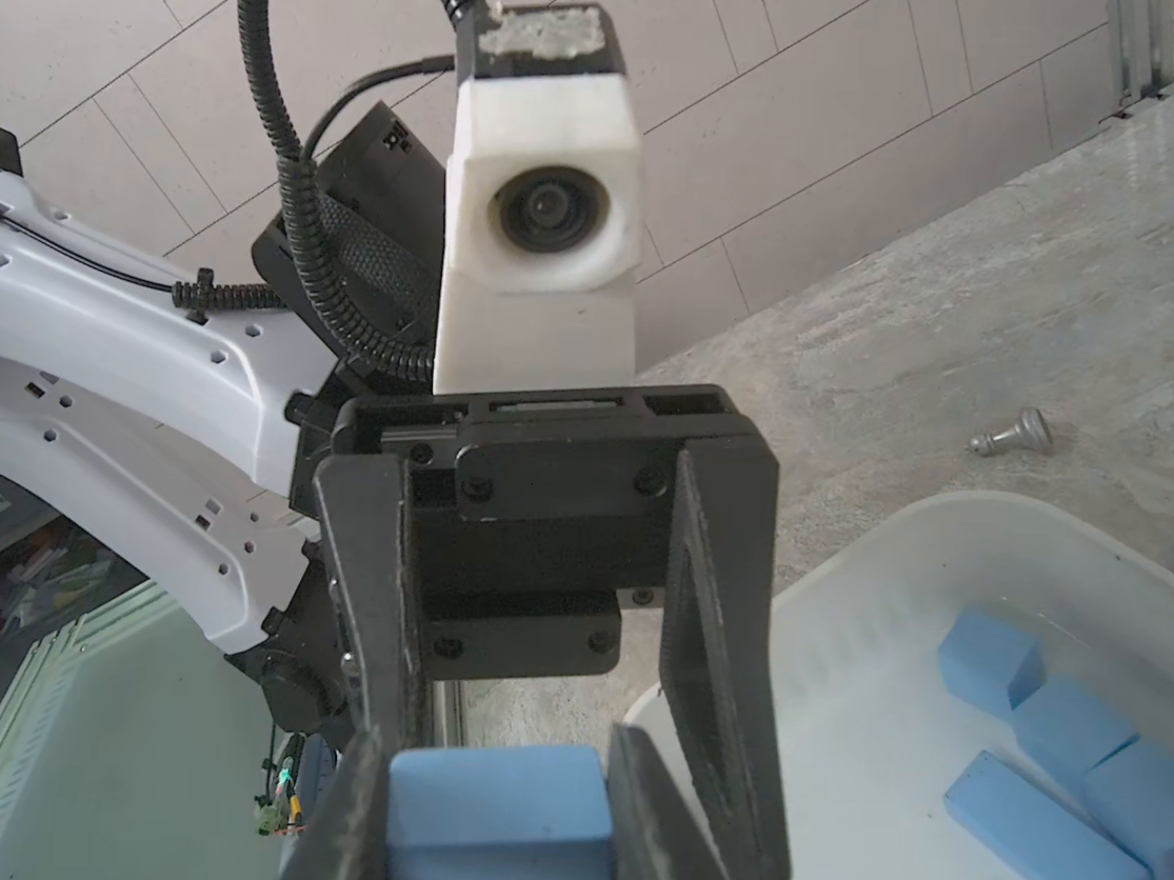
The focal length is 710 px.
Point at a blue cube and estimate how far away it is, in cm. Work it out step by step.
Position in the image: (992, 663)
Opposite edges: (969, 704), (1012, 625)
Size in the image = √((1012 − 969)² + (704 − 625)²) = 90 px
True size ≈ 3.9 cm
Distance = focal length × true size ÷ size in the image = 710 × 3.9 ÷ 90 = 30.8 cm
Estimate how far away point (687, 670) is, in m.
0.159
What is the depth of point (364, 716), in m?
0.131
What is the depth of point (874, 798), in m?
0.336
